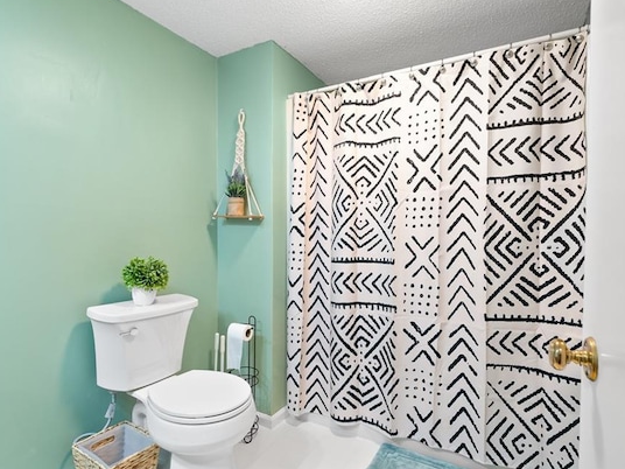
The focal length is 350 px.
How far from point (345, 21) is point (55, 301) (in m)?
1.94

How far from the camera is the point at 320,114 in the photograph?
2.06 meters

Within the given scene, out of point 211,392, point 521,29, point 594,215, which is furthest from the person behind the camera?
point 521,29

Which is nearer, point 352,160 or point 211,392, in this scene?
point 211,392

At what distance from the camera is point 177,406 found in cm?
139

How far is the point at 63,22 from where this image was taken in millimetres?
1578

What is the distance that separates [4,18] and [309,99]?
4.48ft

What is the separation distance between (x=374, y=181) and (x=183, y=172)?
3.65 feet

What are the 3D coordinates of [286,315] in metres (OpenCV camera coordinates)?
(-0.16, 0.50, 2.17)

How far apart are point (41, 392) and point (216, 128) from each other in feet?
5.31

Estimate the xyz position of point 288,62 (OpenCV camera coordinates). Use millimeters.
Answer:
(-145, -1075, 2181)

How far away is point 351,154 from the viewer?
77.4 inches

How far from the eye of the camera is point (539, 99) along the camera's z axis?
146cm

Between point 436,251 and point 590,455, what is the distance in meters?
1.11

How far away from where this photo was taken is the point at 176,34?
79.8 inches

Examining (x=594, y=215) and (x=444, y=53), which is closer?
(x=594, y=215)

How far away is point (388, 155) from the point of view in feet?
6.05

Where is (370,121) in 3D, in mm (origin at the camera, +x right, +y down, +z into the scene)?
(323, -624, 1911)

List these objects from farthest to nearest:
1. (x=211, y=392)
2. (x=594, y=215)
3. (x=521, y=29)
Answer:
(x=521, y=29), (x=211, y=392), (x=594, y=215)

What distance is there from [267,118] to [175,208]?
75 cm

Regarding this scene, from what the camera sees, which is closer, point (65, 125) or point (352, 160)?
point (65, 125)

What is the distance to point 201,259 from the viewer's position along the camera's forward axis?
2180 millimetres

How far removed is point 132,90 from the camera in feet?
6.02
